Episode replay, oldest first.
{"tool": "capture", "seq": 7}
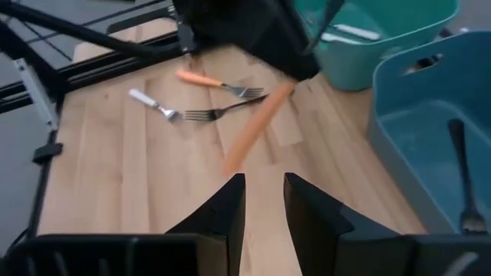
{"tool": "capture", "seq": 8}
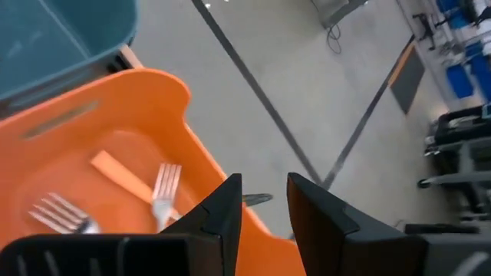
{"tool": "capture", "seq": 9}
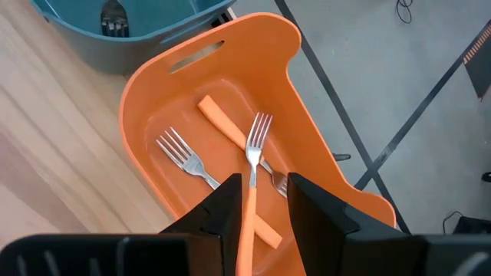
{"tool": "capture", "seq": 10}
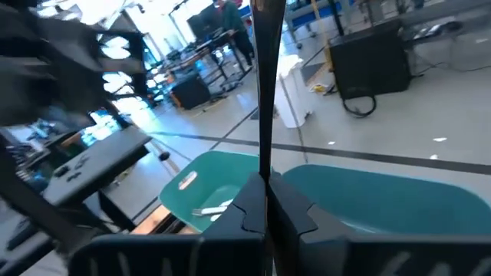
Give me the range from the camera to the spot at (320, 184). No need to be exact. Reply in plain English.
I'd say 44 cm.
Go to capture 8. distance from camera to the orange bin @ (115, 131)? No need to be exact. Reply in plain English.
Depth: 28 cm.
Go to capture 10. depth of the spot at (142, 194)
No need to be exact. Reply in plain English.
289 cm.
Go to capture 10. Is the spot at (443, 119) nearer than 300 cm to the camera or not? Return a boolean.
True
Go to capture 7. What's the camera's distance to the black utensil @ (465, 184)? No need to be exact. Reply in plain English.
I'd estimate 33 cm.
